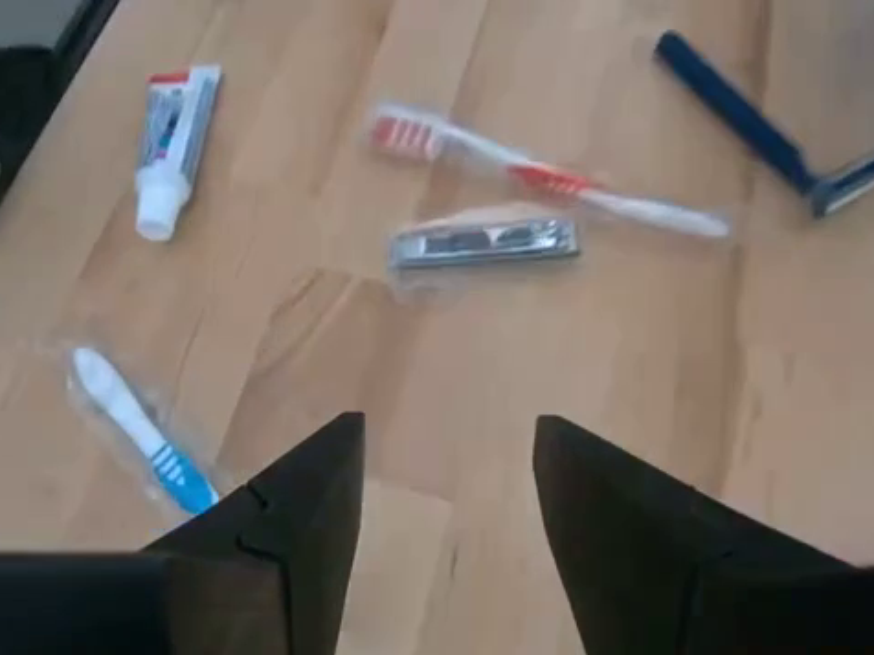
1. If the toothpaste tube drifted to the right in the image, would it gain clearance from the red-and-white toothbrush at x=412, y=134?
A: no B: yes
A
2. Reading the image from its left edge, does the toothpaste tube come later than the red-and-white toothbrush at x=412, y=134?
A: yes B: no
B
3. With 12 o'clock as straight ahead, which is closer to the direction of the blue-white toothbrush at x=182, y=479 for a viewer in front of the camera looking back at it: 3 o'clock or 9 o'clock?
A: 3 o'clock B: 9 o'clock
A
